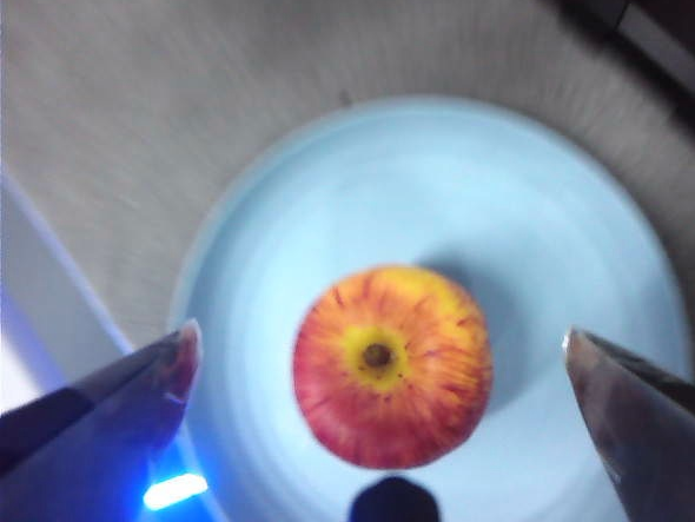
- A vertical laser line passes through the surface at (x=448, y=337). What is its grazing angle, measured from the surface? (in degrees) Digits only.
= 75
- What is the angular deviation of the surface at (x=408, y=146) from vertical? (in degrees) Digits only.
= 54
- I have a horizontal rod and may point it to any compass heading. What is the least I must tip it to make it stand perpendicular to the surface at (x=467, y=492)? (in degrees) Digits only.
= 86
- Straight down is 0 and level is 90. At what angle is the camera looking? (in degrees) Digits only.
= 13
